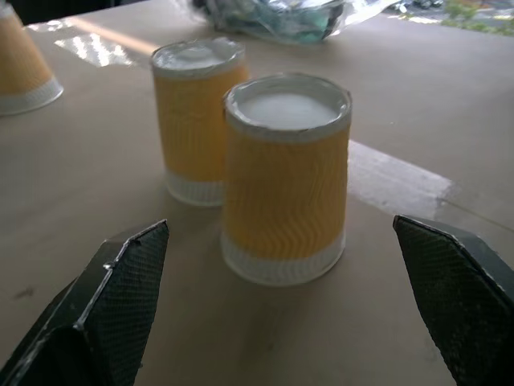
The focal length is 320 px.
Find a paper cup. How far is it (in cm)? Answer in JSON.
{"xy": [283, 237], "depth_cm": 15.3}
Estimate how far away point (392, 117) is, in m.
0.30
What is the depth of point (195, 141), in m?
0.19
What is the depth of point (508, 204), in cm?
20.7
